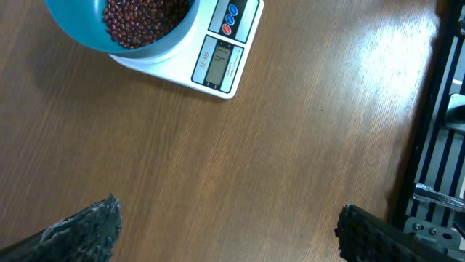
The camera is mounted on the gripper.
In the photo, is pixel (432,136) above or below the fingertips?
In the photo, pixel (432,136) is above the fingertips.
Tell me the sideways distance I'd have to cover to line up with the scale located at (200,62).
4.4 cm left, approximately.
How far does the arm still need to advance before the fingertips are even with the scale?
About 25.7 cm, forward only.
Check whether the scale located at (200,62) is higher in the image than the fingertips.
Yes.
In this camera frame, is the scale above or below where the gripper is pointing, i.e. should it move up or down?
Up.
